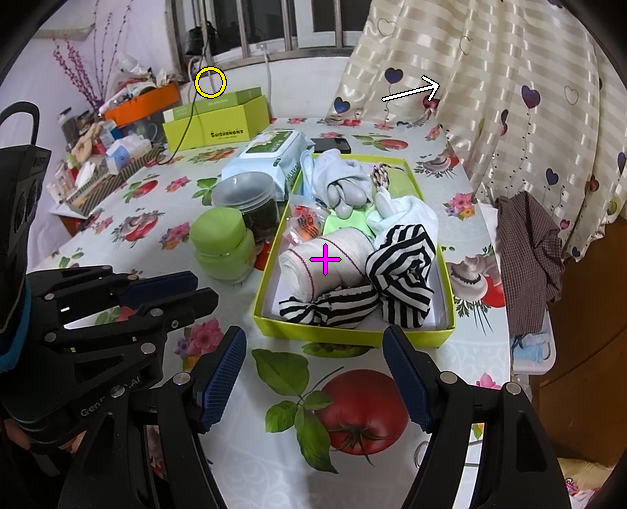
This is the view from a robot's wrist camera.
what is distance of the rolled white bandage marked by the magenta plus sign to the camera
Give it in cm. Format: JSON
{"result_cm": 17.9}
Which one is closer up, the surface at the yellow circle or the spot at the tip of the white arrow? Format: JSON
{"result": "spot at the tip of the white arrow"}
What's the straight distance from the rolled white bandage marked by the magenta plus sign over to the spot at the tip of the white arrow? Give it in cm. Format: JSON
{"result_cm": 55.1}
